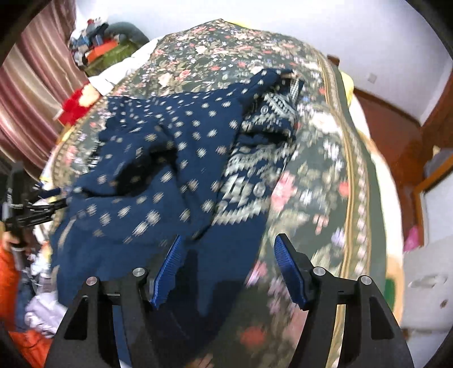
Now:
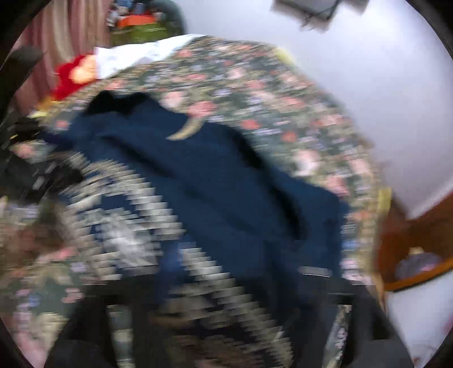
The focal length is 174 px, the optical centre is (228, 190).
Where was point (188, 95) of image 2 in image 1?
[171, 73]
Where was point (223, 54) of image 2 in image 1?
[186, 40]
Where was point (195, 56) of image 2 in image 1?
[166, 51]
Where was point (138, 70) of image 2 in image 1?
[129, 77]
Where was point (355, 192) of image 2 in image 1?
[310, 77]
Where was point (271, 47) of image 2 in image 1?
[218, 21]
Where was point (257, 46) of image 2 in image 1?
[207, 25]
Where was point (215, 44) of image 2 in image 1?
[176, 38]
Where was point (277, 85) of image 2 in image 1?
[232, 44]
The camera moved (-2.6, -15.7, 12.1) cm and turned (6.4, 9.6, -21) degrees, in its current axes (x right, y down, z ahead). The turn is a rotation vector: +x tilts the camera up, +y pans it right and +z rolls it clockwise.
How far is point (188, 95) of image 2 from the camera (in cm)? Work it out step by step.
Match in image 1: (171, 73)
Lens distortion: too large to triangulate
Depth by eye ≈ 28.8 cm
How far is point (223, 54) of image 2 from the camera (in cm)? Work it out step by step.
Match in image 1: (186, 40)
Lens distortion: too large to triangulate
Depth by eye ≈ 44.6 cm
